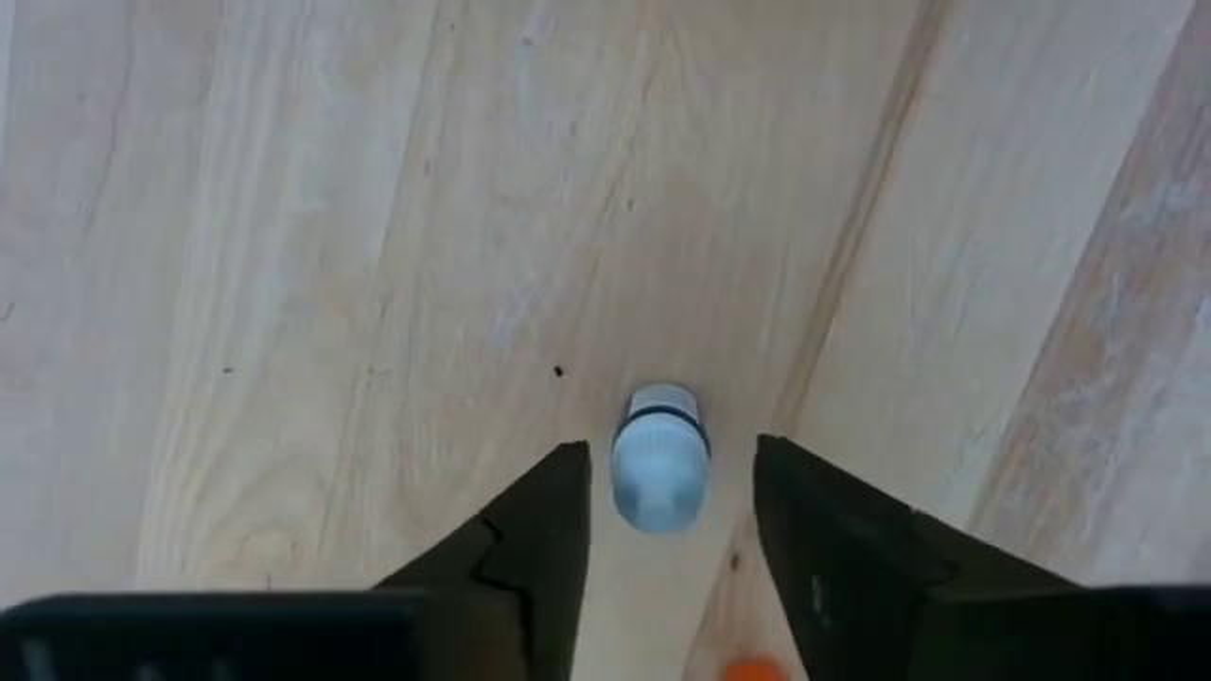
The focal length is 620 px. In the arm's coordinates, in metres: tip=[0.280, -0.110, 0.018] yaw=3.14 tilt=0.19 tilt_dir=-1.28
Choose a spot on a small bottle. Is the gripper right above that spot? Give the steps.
Small bottle: at (663, 453)
Going straight down, the gripper lands at: (667, 453)
Error right in the picture ≈ 0.000 m
Error up in the picture ≈ 0.001 m
Picture right, in the arm's axes = (cos(yaw), sin(yaw)) = (cos(3.14), sin(3.14)) = (-1.000, 0.002)
Picture up, in the arm's axes = (-sin(yaw), cos(yaw)) = (-0.002, -1.000)
Move = error right · picture right + error up · picture up = 0.000 · (-1.000, 0.002) + 0.001 · (-0.002, -1.000) = (0.000, -0.001) m
Goal = tip + move = (0.280, -0.110) + (0.000, -0.001) = (0.280, -0.111) m
Length of the move = √(0.000² + (-0.001)²) = 0.001 m
Lined up (within 0.02 m)? 0.001 < 0.02, so yes
